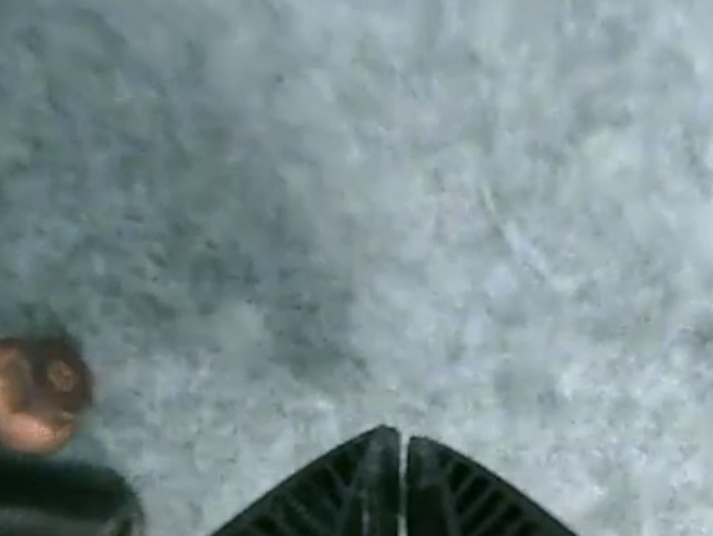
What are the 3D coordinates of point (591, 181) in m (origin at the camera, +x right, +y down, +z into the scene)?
(0.038, -0.014, 0.130)

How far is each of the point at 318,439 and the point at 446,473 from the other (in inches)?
1.76

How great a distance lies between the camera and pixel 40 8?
0.140m

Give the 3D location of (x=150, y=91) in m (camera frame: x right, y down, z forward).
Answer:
(-0.033, -0.029, 0.140)

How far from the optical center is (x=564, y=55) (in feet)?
0.415

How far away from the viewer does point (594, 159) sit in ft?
0.424

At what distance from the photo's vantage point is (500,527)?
4.02 inches

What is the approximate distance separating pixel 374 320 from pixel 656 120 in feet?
0.189

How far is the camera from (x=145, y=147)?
5.60 inches

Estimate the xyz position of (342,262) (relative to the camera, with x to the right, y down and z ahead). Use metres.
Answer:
(-0.002, -0.001, 0.141)

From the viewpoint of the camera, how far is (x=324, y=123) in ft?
0.446

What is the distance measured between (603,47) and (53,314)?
0.344 feet

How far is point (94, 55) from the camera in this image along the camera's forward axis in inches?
5.52

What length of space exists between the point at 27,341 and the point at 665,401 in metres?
0.112

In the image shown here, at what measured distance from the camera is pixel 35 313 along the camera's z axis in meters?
0.153

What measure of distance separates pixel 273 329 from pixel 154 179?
0.032 metres

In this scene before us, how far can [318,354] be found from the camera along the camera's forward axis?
146 millimetres

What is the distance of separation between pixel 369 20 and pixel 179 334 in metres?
0.063
